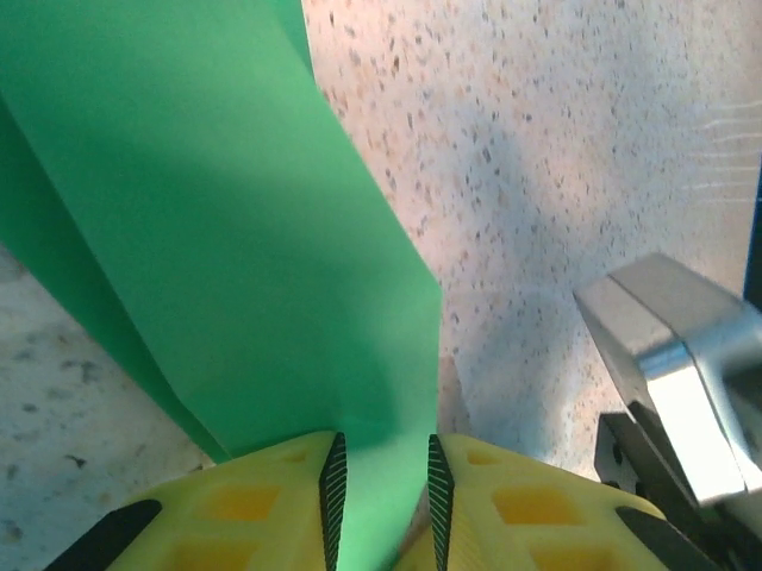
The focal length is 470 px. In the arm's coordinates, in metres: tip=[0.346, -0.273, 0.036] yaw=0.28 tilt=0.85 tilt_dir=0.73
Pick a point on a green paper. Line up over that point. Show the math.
Green paper: pixel (276, 290)
Where the gripper would land: (343, 433)
Offset right in the picture ≈ -0.013 m
Offset up in the picture ≈ 0.033 m
Picture right, in the arm's axes = (cos(yaw), sin(yaw)) = (cos(0.28), sin(0.28)) = (0.961, 0.276)
Picture up, in the arm's axes = (-sin(yaw), cos(yaw)) = (-0.276, 0.961)
Move = offset right × picture right + offset up × picture up = -0.013 × (0.961, 0.276) + 0.033 × (-0.276, 0.961) = (-0.022, 0.028) m
Goal = tip + move = (0.346, -0.273) + (-0.022, 0.028) = (0.324, -0.245) m
Distance to move = √((-0.022)² + 0.028²) = 0.036 m
Lined up before moving (within 0.02 m)? 0.036 ≥ 0.02, so no
